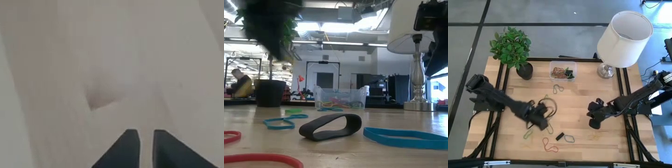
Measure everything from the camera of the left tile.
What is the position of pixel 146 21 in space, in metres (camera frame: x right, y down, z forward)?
(0.024, -0.043, 0.209)

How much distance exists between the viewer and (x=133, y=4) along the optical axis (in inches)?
8.44

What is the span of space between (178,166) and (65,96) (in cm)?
13.6

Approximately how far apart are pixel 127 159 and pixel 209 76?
0.128 metres

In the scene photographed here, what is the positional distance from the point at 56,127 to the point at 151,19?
3.87 inches

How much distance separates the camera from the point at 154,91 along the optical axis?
0.640ft

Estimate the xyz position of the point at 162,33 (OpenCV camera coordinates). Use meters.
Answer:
(0.034, -0.034, 0.205)

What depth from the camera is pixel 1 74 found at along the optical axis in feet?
0.713

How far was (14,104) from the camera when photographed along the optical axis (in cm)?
21.0

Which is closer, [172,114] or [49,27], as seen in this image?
[172,114]

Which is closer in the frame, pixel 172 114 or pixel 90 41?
pixel 172 114

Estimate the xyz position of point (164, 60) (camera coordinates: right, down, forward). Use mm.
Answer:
(34, -15, 200)

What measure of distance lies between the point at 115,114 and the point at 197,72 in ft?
0.195

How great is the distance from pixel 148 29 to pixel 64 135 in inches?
3.58

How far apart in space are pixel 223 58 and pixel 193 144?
58 mm

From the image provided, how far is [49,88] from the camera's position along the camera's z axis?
20.8cm

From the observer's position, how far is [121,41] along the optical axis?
209 millimetres

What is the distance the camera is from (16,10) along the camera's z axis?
0.230 metres

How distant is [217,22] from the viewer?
20.0 cm

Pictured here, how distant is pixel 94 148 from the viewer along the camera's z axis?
0.630ft
